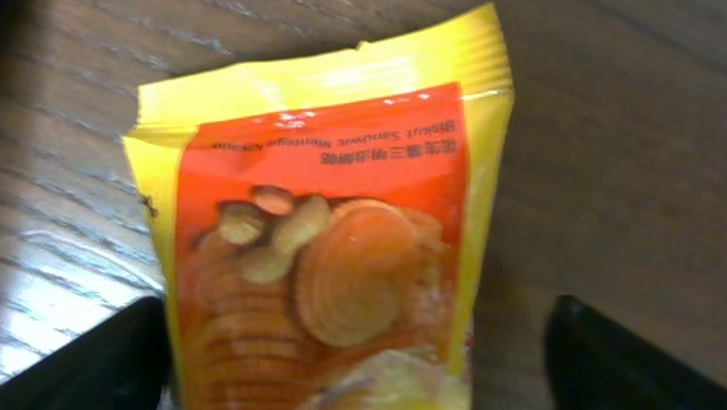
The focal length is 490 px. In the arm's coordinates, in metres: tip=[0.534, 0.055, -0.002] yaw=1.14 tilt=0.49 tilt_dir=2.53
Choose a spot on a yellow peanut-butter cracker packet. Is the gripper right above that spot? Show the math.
Yellow peanut-butter cracker packet: at (316, 159)
Going straight down, the gripper lands at: (349, 335)
Error right in the image: about -0.007 m
Error up in the image: about 0.033 m
Image right, in the arm's axes = (cos(yaw), sin(yaw)) = (cos(1.14), sin(1.14)) = (0.418, 0.909)
Image up, in the arm's axes = (-sin(yaw), cos(yaw)) = (-0.909, 0.418)
Move = error right * image right + error up * image up = -0.007 * (0.418, 0.909) + 0.033 * (-0.909, 0.418) = (-0.033, 0.007) m
New position = tip + move = (0.534, 0.055) + (-0.033, 0.007) = (0.501, 0.062) m
Length of the move = sqrt((-0.033)^2 + 0.007^2) = 0.034 m
Lined up (within 0.02 m)? 0.034 >= 0.02, so no
